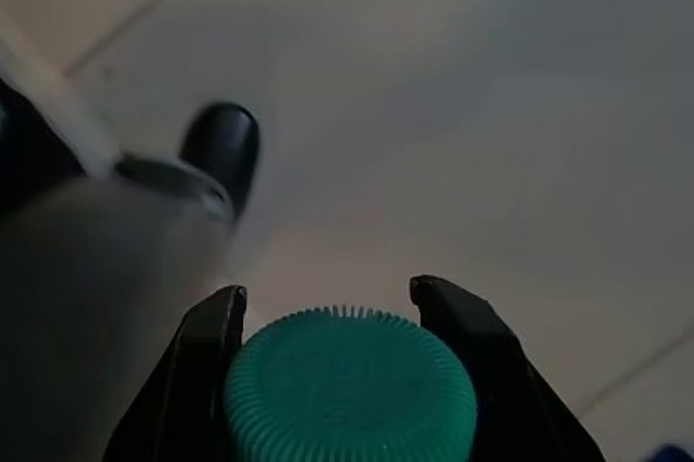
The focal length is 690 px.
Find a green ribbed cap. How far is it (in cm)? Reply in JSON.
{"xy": [350, 439], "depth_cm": 6.8}
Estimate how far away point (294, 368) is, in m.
0.077
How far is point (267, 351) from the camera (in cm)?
8.0
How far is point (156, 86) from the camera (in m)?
0.614
